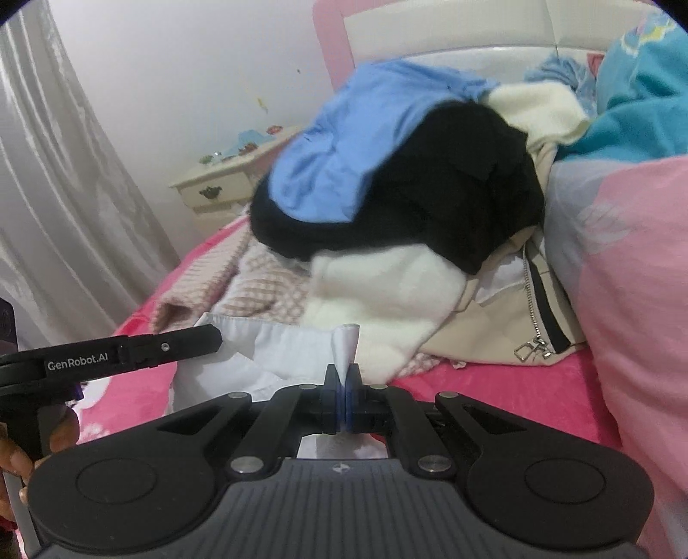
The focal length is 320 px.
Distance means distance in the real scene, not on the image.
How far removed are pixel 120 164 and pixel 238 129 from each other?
573 millimetres

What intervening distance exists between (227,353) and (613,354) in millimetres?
237

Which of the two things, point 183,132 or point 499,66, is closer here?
point 499,66

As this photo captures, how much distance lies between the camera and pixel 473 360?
25.2cm

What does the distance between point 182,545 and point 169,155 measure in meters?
1.552

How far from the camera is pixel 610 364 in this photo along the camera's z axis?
14.5 centimetres

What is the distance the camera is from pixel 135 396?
351mm

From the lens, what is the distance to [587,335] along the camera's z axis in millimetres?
191

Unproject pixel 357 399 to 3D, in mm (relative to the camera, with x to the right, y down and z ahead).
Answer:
(5, 32, 97)

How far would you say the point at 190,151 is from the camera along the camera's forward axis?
4.096 ft

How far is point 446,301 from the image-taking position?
0.831ft

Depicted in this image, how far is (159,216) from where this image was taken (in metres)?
1.303

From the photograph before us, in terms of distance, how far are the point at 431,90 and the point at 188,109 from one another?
1.347 metres

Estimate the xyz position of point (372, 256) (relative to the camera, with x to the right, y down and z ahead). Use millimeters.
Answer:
(25, -33, 269)

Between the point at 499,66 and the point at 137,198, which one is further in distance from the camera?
the point at 137,198

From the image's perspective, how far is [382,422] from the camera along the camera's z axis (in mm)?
90

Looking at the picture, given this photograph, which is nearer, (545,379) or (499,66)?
(545,379)
